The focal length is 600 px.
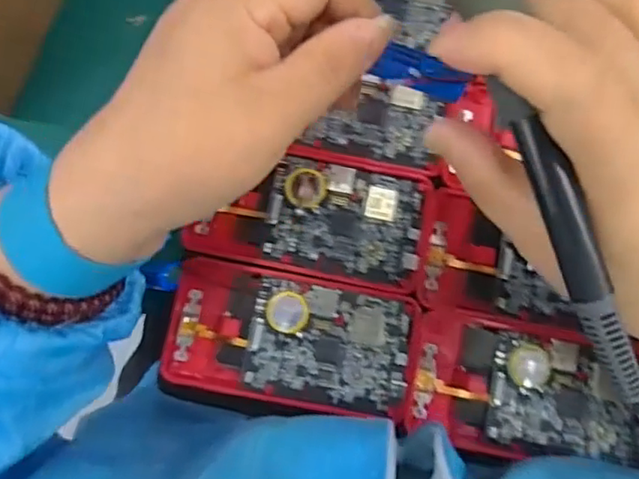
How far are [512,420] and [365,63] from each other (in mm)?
201

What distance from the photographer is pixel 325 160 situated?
0.316 meters

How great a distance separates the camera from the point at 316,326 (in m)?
0.312

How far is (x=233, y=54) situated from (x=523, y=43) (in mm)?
88

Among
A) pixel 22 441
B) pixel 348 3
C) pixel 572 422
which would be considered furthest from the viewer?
pixel 572 422

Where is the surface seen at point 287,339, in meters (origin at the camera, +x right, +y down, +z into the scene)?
(-0.015, 0.049, 0.312)

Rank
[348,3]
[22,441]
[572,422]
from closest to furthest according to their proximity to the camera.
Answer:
[348,3] → [22,441] → [572,422]

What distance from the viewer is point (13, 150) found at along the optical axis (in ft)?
0.771

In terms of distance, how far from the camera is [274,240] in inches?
12.46

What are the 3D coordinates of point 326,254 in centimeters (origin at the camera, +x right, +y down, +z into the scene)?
(0.4, 0.7, 31.7)

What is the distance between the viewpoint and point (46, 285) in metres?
0.212

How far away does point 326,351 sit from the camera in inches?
12.29

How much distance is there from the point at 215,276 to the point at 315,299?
2.08 inches

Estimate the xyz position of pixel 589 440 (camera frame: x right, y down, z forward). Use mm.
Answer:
(134, 98, 304)

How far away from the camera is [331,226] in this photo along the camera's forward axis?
1.040 ft

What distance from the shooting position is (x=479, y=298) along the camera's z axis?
31.3cm

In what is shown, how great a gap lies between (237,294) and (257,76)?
0.524 feet

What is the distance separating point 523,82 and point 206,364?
0.229 metres

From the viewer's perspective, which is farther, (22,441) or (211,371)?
(211,371)

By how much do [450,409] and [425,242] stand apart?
0.275 feet

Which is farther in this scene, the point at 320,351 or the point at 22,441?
the point at 320,351

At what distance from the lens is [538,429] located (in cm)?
30.6

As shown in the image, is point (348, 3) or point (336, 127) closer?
point (348, 3)
